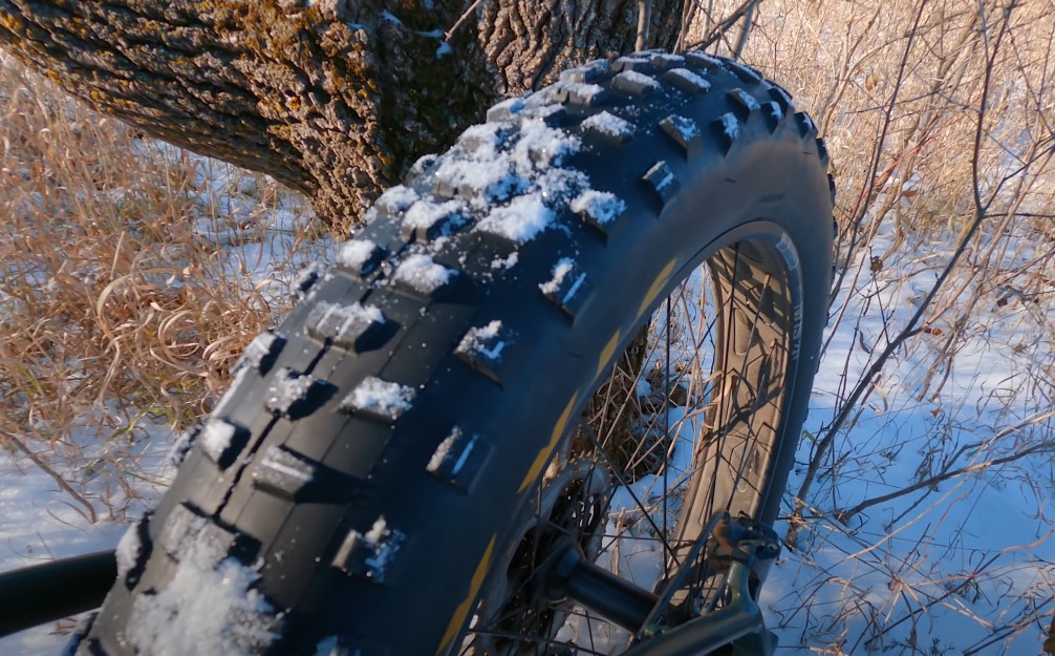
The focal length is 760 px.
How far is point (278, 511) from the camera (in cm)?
22.5
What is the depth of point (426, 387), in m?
0.232
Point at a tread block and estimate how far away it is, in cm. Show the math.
Location: (202, 535)
Edges: (162, 526), (257, 551)
Size in pixels = √((257 − 162)² + (551 − 526)²) = 98 px
True size ≈ 3.0 cm
Distance = focal length × true size ÷ size in pixels = 760 × 3.0 ÷ 98 = 23.3 cm
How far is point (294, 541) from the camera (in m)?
0.222
